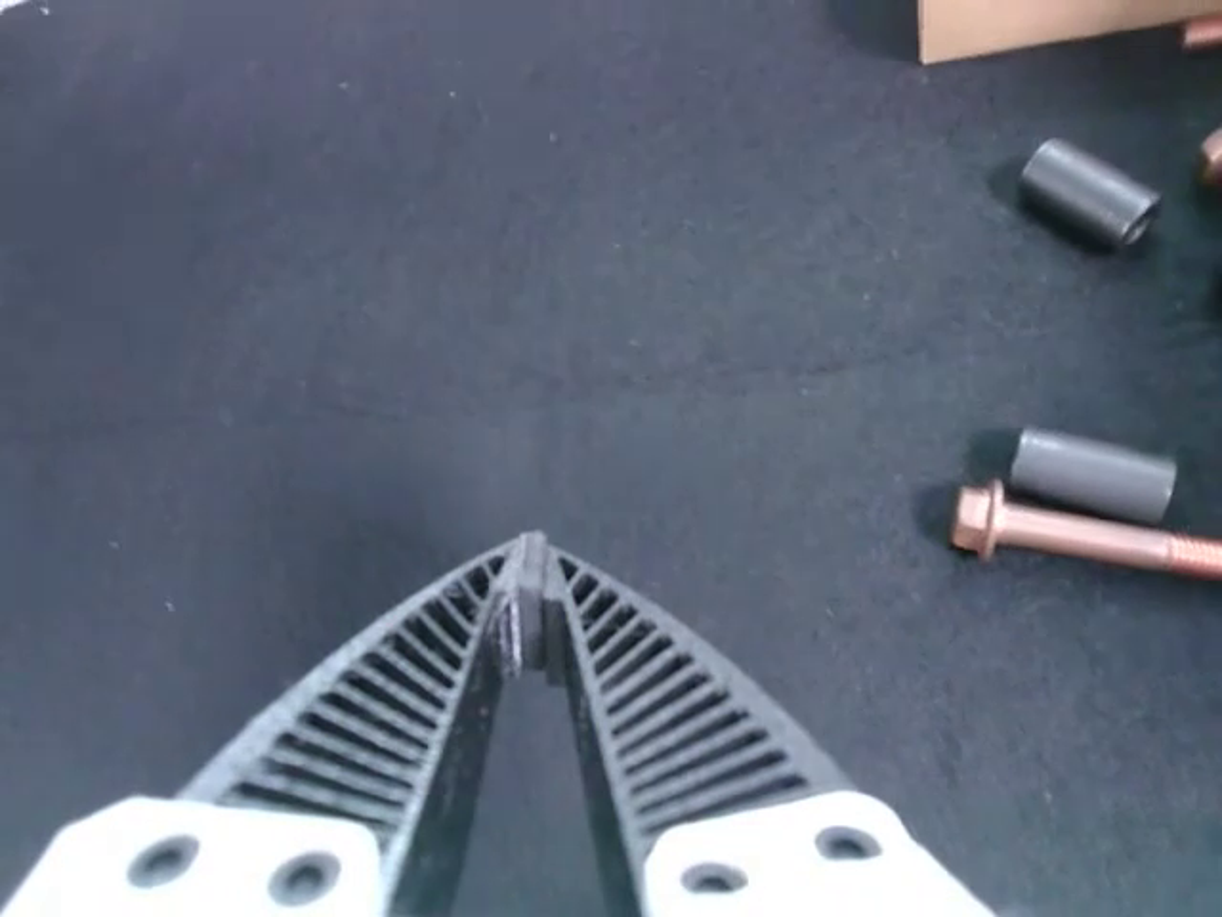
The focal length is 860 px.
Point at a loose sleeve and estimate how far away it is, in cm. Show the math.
Pixel: (1093, 476)
Edge pixels: (1083, 511), (1100, 441)
Span in pixels = √((1100 − 1083)² + (511 − 441)²) = 72 px
True span ≈ 1.8 cm
Depth = focal length × true span ÷ span in pixels = 860 × 1.8 ÷ 72 = 21.5 cm
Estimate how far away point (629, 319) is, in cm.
28.1
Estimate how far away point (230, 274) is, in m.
0.35
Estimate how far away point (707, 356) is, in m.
0.27
